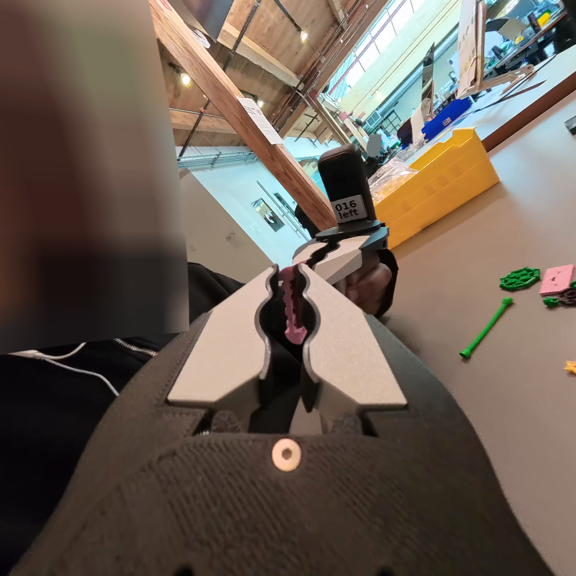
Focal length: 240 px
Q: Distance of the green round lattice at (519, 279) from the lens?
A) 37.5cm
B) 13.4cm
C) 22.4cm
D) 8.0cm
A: C) 22.4cm
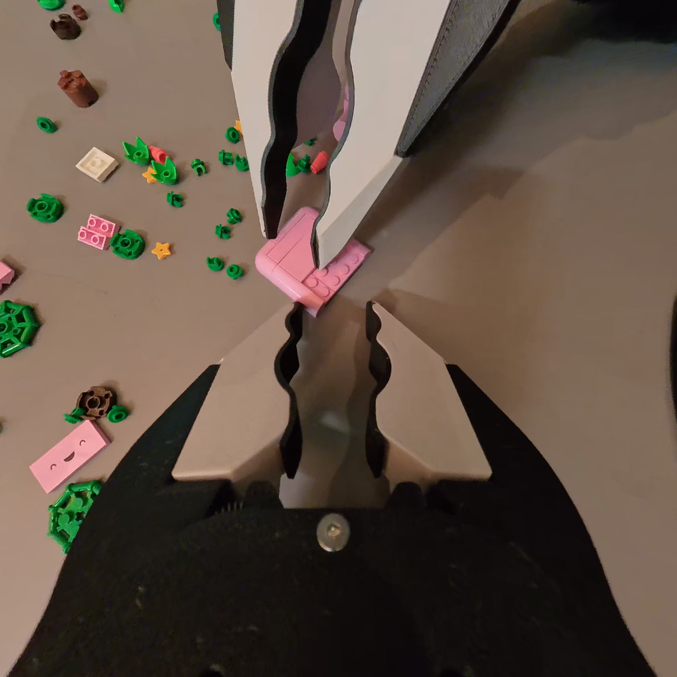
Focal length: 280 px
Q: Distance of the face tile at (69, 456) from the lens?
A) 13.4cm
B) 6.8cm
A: A) 13.4cm
